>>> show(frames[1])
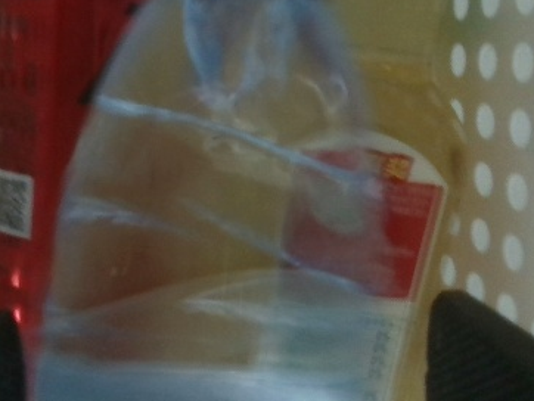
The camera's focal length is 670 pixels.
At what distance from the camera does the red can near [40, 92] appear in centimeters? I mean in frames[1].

20.3 centimetres.

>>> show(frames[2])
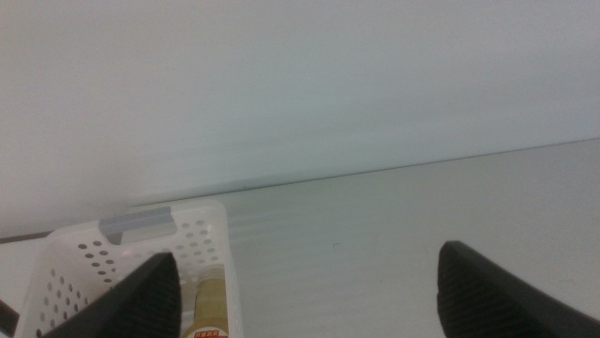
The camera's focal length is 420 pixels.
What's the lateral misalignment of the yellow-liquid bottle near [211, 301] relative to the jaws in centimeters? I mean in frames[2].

Left by 10.3 centimetres.

